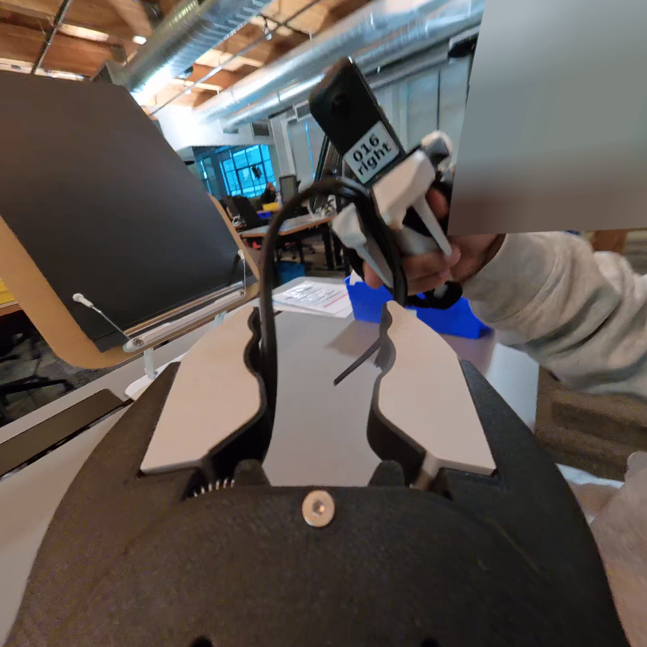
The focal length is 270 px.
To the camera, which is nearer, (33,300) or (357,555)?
(357,555)

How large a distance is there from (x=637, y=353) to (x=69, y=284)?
2.100 feet

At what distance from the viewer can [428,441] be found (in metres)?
0.065

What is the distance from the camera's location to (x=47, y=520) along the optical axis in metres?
0.316

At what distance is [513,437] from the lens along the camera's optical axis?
0.066 meters

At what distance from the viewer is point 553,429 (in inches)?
43.65

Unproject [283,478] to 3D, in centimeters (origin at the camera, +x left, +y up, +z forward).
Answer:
(4.7, -18.1, 31.9)

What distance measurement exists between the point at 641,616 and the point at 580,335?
208 mm

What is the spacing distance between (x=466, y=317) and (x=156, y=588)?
0.534 metres

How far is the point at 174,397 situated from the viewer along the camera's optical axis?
0.253 ft

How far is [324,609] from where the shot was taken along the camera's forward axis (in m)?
0.039

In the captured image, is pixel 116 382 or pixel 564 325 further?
pixel 116 382

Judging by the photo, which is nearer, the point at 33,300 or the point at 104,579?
the point at 104,579

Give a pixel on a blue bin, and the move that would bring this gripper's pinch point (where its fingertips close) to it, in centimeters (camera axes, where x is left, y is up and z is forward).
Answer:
(455,322), offset (-24.8, -0.7, 36.3)

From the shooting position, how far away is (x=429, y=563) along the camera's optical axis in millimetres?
43

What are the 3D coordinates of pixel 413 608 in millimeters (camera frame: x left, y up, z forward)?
(-13, -41, 39)

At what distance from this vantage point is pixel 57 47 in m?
3.612

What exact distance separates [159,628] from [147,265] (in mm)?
487

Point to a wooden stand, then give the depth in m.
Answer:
[49,311], 0.345 m

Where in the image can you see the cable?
(268, 280)
